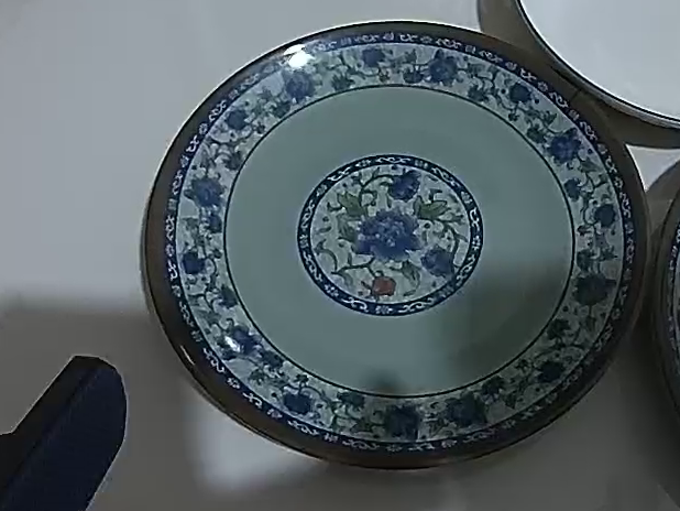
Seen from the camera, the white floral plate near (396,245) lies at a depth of 26.9 centimeters.
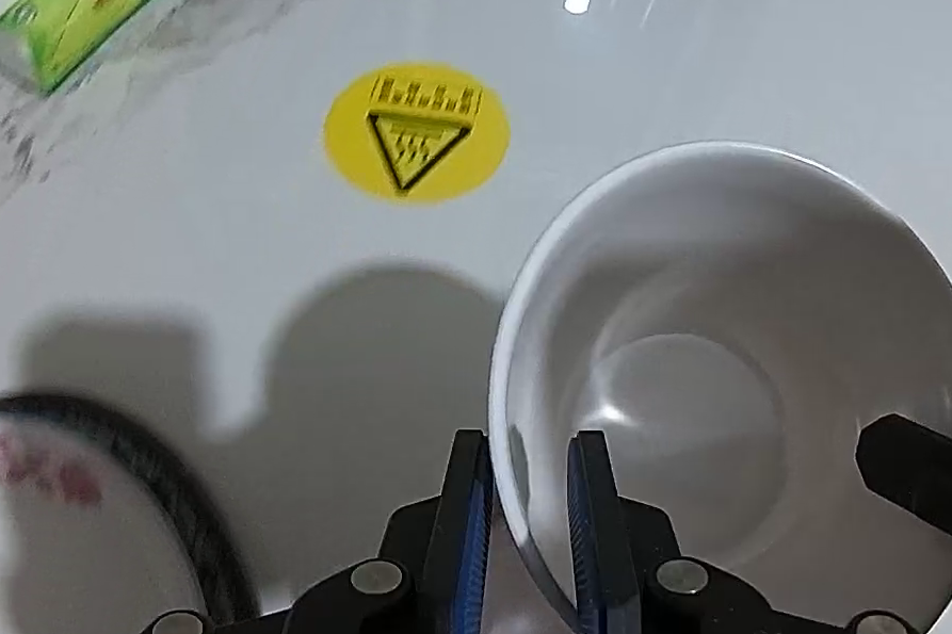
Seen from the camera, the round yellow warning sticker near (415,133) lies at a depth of 33.5 centimeters.
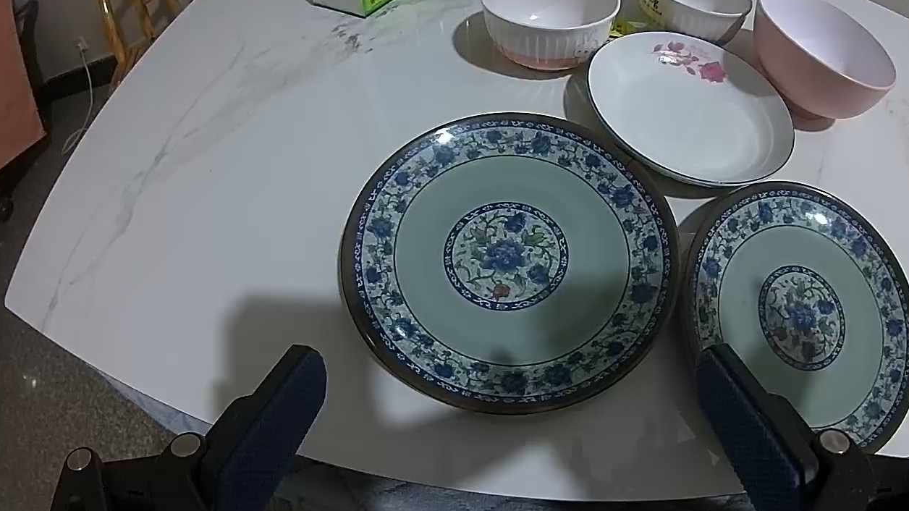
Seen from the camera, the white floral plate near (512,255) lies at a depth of 26.6 centimeters.
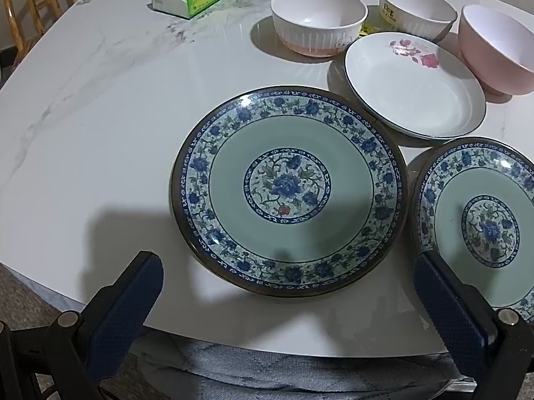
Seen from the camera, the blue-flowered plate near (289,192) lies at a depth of 25.5 centimeters.
